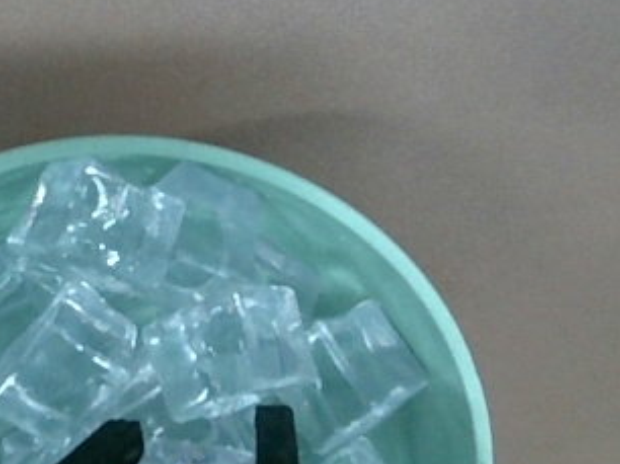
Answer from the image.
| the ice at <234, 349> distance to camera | 6 inches |
